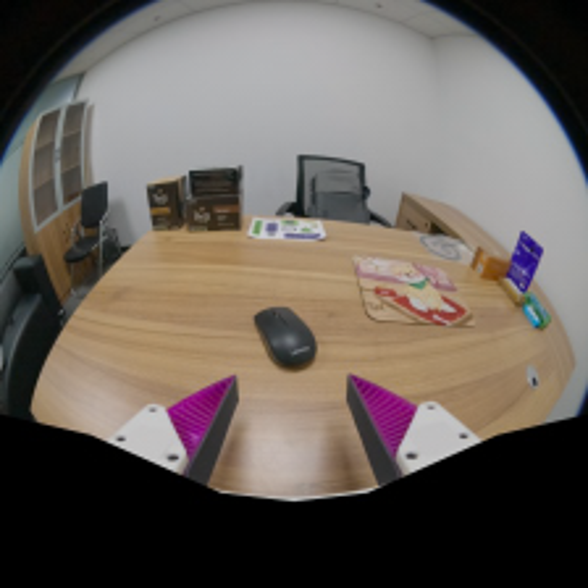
Checking the paper seen at (292, 229) against the mouse, the farther from the camera turns out to be the paper.
The real-world width of the mouse is close to 5.7 cm.
In the real scene, the mouse seen at (290, 342) and the paper seen at (292, 229) are separated by 40.3 cm, point to point.
